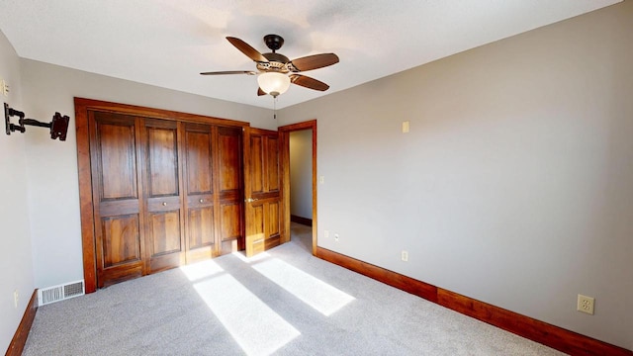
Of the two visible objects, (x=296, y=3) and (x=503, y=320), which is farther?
(x=503, y=320)

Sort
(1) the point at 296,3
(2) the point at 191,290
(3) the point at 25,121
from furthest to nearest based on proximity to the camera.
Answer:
(2) the point at 191,290
(3) the point at 25,121
(1) the point at 296,3

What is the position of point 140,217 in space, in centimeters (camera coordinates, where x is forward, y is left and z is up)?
(295, 225, -50)

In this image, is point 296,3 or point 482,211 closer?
point 296,3

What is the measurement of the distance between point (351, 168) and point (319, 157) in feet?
2.06

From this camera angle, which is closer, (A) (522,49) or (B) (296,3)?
(B) (296,3)

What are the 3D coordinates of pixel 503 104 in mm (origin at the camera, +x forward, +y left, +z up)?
(1982, -1612, 634)

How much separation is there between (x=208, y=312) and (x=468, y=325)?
2.40 metres

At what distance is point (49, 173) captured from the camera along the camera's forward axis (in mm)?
2383

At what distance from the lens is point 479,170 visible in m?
2.14

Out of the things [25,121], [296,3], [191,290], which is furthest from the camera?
[191,290]

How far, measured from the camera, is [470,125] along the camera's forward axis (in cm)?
217

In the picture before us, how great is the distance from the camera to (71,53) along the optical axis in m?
2.18

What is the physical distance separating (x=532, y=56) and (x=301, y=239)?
3.99 metres

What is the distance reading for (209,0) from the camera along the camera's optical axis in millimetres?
1486

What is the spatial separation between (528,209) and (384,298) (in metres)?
1.57

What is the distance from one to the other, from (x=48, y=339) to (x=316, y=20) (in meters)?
3.29

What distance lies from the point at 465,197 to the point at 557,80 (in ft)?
3.65

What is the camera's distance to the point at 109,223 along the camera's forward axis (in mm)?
2752

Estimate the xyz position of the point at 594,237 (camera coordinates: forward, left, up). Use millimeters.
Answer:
(1655, -1999, -430)

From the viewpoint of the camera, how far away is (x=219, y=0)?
149cm

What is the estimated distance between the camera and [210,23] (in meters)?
1.72

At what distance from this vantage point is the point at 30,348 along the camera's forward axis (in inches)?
69.9
